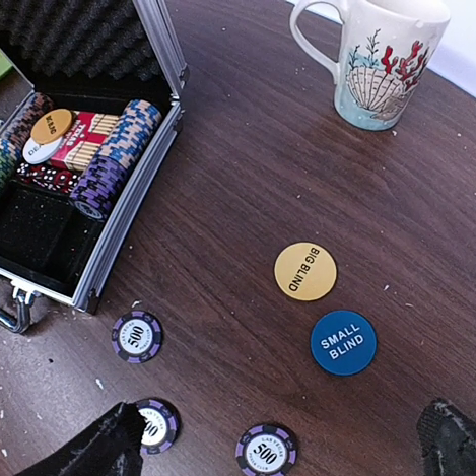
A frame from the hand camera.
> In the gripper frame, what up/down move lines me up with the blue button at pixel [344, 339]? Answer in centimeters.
The gripper's vertical error to the blue button at pixel [344, 339], expressed in its own frame, is 7.5 cm down.
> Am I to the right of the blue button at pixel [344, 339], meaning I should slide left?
no
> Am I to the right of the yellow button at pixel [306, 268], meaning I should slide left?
no
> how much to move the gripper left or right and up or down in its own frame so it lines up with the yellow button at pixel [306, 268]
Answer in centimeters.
Aligning the claw with the yellow button at pixel [306, 268] in the tool frame takes 2.1 cm to the right and 3.8 cm down.
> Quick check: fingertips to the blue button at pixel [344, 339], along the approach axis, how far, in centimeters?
Depth-wise, along the approach, the blue button at pixel [344, 339] lies in front of the fingers by 13.0 cm.
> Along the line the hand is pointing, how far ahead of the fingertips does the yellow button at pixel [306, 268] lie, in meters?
Along the gripper's pointing direction, the yellow button at pixel [306, 268] lies ahead of the fingertips by 0.171 m.
